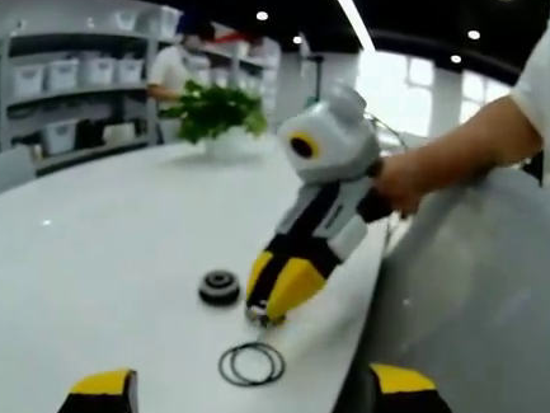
which nearer the spot at (446, 350) or the spot at (393, 120): the spot at (446, 350)
more remote of the spot at (230, 151) and the spot at (403, 95): the spot at (403, 95)
farthest of the spot at (407, 385) and the spot at (351, 358): the spot at (351, 358)
the spot at (51, 184) z-depth: 0.682 metres
